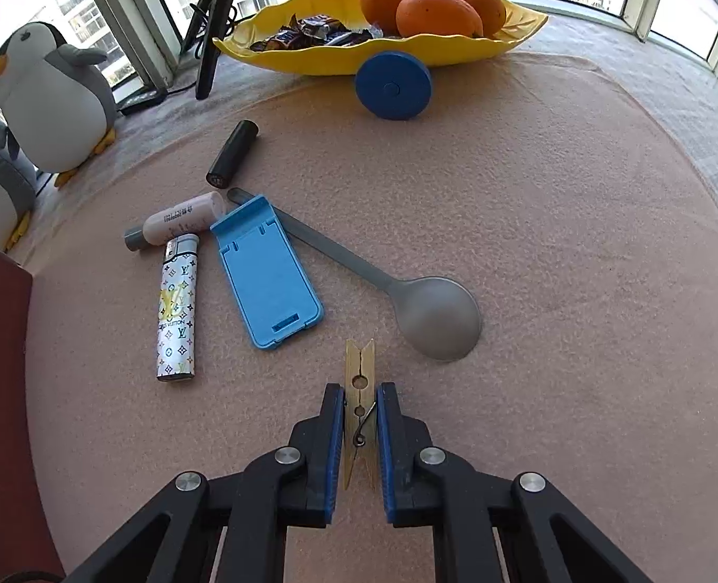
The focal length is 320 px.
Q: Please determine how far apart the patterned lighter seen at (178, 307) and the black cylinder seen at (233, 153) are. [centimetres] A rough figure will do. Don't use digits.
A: ten centimetres
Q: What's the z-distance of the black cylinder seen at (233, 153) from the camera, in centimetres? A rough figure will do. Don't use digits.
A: nineteen centimetres
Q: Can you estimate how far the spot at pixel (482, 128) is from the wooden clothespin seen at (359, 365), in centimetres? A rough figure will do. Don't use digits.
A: seventeen centimetres
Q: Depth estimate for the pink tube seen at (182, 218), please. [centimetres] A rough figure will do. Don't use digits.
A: sixteen centimetres
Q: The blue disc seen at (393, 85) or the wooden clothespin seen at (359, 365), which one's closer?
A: the wooden clothespin
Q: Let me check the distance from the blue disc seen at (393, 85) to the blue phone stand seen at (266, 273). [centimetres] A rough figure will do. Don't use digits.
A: fourteen centimetres
